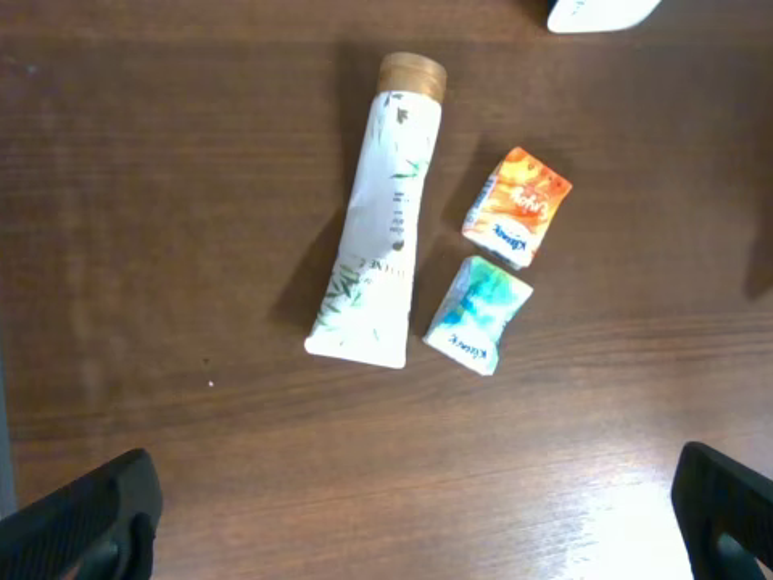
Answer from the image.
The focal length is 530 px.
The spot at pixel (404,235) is 4.4 cm above the work surface.
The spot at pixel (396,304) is 3.2 cm above the work surface.
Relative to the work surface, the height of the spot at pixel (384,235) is 4.0 cm.
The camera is 38.3 cm above the work surface.
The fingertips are 28.8 cm off the work surface.
